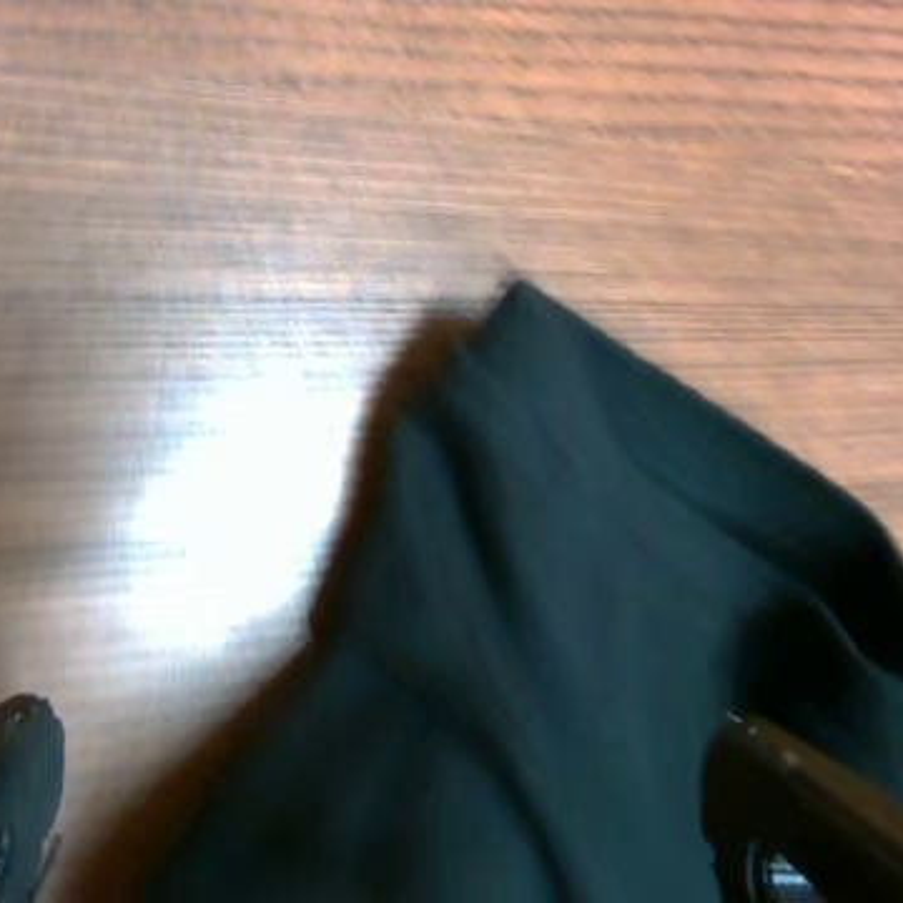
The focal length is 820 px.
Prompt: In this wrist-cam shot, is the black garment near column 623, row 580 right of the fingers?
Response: Yes

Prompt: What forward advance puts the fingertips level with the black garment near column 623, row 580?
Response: Approx. 2.9 inches

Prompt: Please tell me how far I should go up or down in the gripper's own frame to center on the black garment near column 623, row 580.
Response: 1.1 inches down

